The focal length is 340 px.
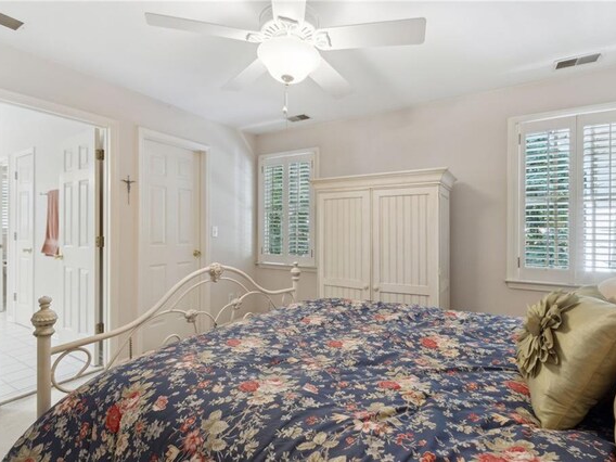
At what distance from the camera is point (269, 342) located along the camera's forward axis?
1.56 meters

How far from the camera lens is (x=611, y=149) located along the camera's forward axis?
262 centimetres

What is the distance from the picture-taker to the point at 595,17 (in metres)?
2.02

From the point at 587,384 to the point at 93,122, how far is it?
3420mm

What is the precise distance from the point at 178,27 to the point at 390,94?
2.10 m

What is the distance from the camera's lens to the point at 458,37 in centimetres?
223

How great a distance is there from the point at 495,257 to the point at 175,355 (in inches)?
111

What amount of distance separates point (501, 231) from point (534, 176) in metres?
0.53

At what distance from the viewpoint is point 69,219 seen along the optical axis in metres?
3.37

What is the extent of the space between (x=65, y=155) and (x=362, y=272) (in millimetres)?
3121

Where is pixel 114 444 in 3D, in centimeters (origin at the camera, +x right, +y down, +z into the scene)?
(-58, 64, 104)

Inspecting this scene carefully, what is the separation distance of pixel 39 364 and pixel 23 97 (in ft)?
6.93

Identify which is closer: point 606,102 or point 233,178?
point 606,102

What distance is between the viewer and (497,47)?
235cm

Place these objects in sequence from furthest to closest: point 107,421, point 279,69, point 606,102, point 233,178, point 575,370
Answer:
1. point 233,178
2. point 606,102
3. point 279,69
4. point 107,421
5. point 575,370

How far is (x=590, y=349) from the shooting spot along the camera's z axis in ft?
2.78

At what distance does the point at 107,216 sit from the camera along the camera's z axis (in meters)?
3.01

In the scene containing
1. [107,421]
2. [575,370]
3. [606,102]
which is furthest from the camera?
[606,102]

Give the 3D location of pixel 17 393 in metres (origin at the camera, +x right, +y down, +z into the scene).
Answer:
(-2.19, 1.23, 2.65)

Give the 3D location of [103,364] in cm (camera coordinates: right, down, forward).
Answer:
(-183, 120, 312)

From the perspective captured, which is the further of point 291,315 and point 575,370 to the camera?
point 291,315

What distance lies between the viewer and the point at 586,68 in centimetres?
267

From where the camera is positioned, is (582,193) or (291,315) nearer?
(291,315)
